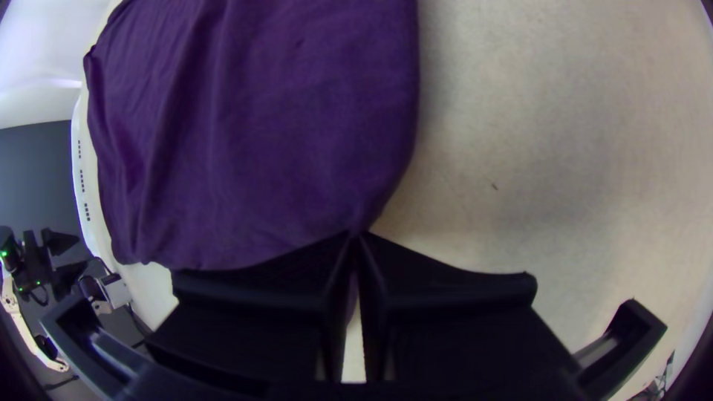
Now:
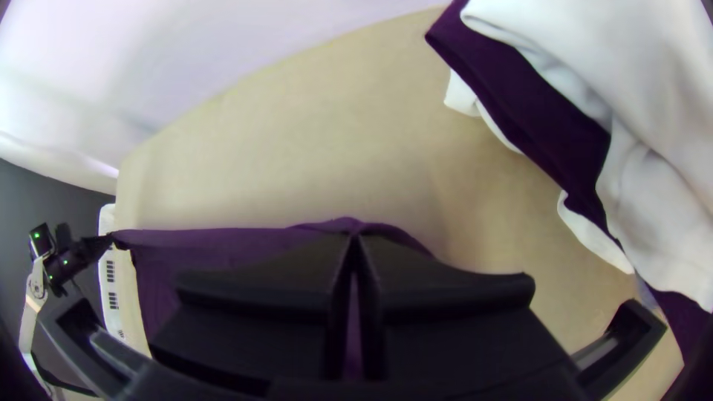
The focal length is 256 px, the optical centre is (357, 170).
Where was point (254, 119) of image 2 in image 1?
out of view
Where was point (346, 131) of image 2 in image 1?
out of view
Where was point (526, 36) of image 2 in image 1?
out of view
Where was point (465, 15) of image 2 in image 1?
moved
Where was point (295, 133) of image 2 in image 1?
out of view
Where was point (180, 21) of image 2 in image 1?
out of view
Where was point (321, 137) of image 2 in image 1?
out of view
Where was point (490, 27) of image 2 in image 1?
out of view
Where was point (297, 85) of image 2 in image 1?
out of view
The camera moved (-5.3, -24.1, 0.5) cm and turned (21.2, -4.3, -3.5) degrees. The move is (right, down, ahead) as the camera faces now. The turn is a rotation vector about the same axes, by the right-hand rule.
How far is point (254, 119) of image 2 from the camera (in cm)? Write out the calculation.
Same point in image 1: out of view, so can't triangulate
Depth by eye ≈ 27.4 cm
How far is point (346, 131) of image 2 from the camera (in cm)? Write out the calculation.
Same point in image 1: out of view, so can't triangulate
Depth by eye ≈ 21.9 cm
